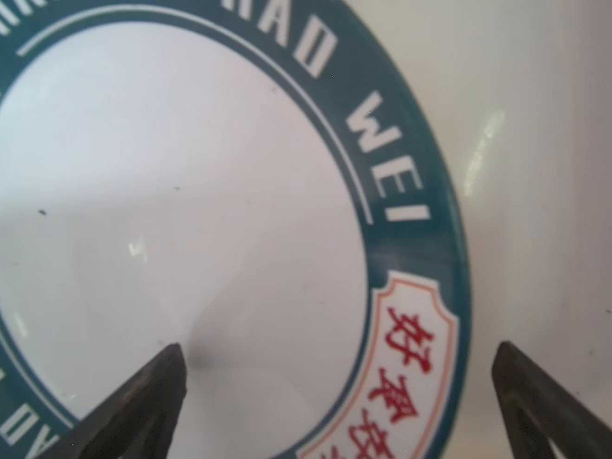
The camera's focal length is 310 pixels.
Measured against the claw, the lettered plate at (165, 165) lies left.
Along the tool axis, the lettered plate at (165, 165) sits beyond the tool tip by 2.5 cm.
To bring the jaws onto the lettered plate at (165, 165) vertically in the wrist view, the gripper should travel 5.0 cm up.
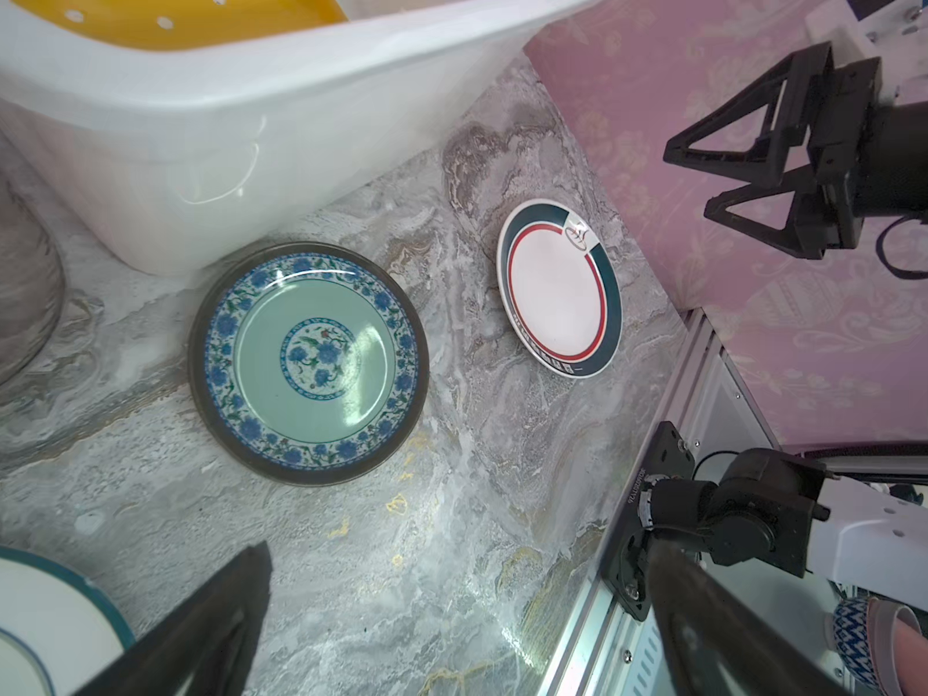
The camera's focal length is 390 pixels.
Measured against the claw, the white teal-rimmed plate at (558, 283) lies right.
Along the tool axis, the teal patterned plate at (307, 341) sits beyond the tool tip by 17.8 cm.
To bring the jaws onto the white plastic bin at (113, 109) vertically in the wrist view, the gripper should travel 9.2 cm up.
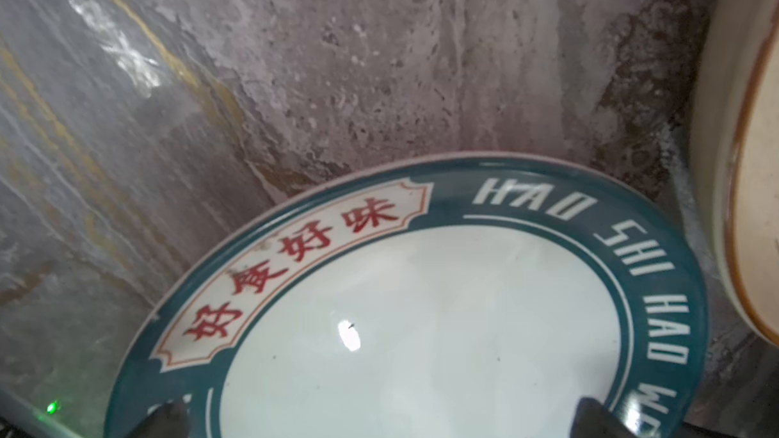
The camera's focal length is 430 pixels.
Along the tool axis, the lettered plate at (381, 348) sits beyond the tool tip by 3.4 cm.
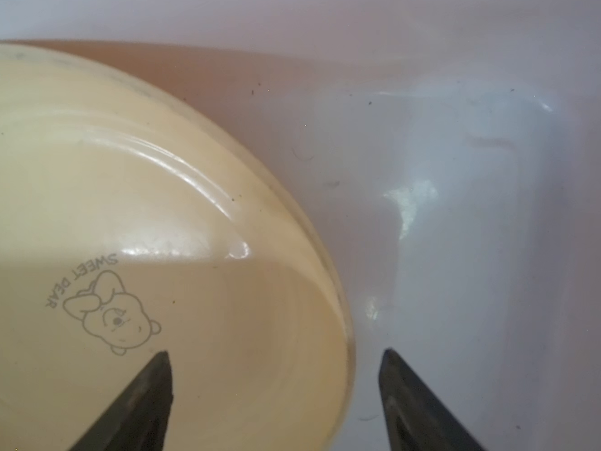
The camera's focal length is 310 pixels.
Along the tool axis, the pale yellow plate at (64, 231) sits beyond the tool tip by 4.3 cm.
